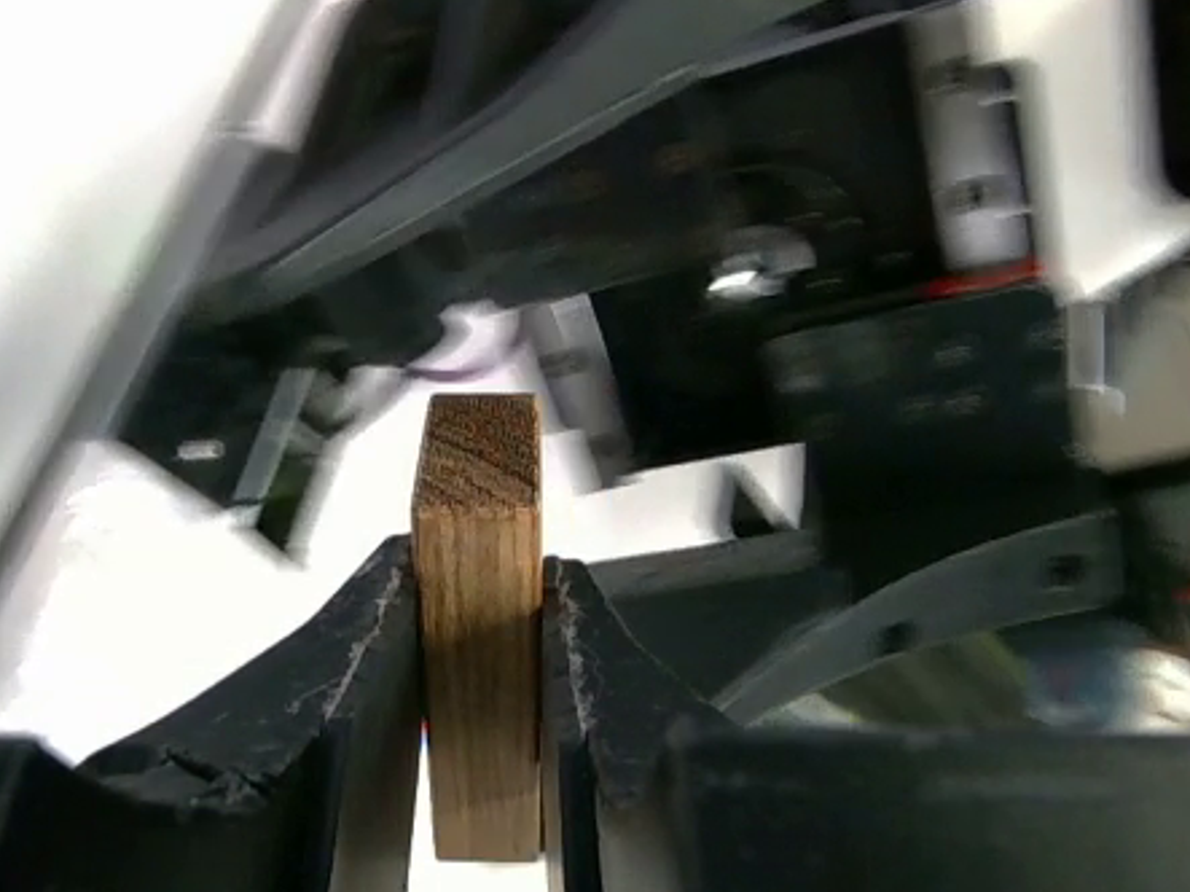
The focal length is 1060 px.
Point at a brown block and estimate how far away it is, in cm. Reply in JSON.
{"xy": [476, 490], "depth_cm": 12.3}
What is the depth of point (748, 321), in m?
0.205
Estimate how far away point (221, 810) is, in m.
0.051
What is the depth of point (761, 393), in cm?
21.2
